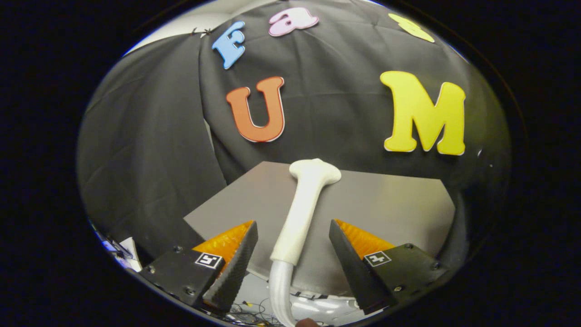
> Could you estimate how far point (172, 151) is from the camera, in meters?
The depth is 0.45 meters.
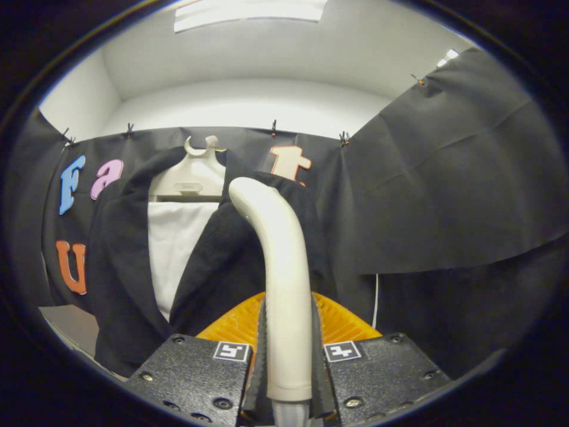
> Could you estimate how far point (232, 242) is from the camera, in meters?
The depth is 0.21 meters.
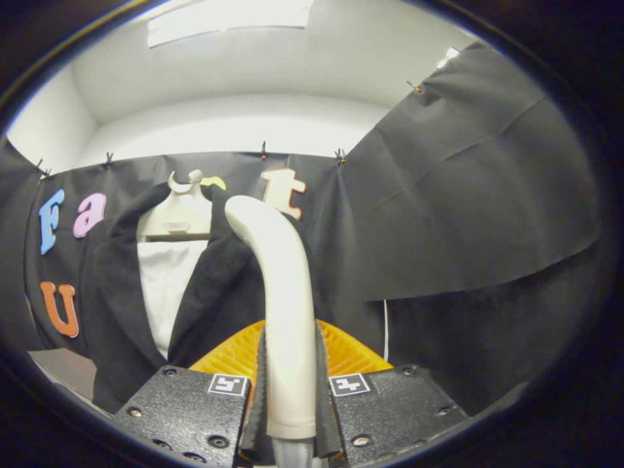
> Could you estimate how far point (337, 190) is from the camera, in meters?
The depth is 0.98 meters.
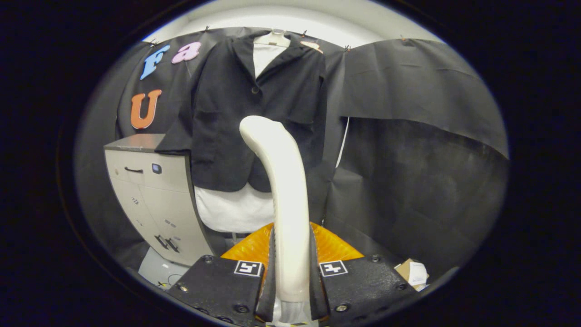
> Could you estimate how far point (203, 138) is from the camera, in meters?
The depth is 0.31 meters.
